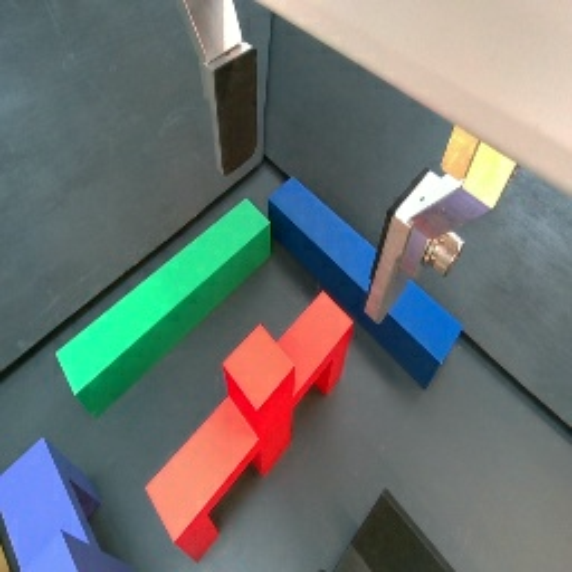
What's the camera depth reading for the blue bar at column 358, row 273 (cm)?
About 31.2 cm
For this image, determine the depth of point column 186, row 432. Measure in cm.
About 28.4 cm
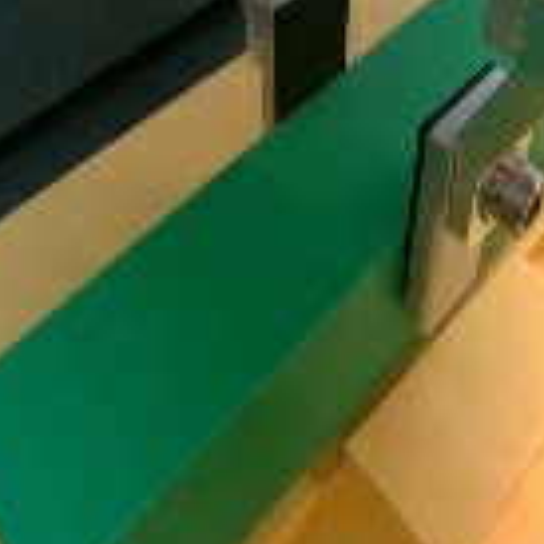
What's the camera depth reading for point column 422, row 180 (cm)?
About 11.0 cm
For this image, determine the depth of point column 375, row 57. Measure in cm.
About 15.2 cm
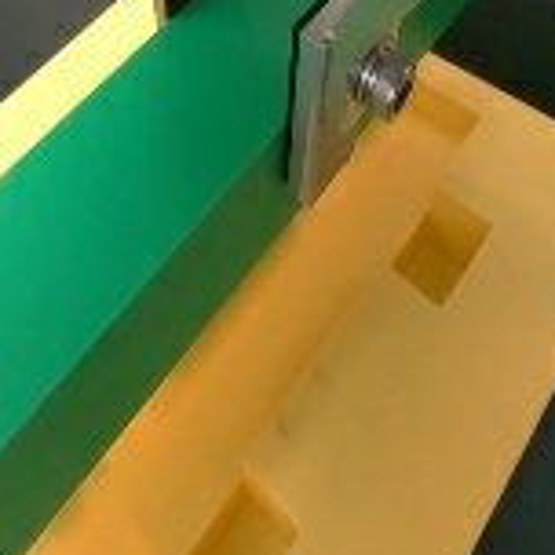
What's the camera depth reading for the bar at column 78, row 290 (cm)?
About 11.7 cm
For this image, determine the depth of the board at column 458, row 399. Measure in cm.
About 17.4 cm
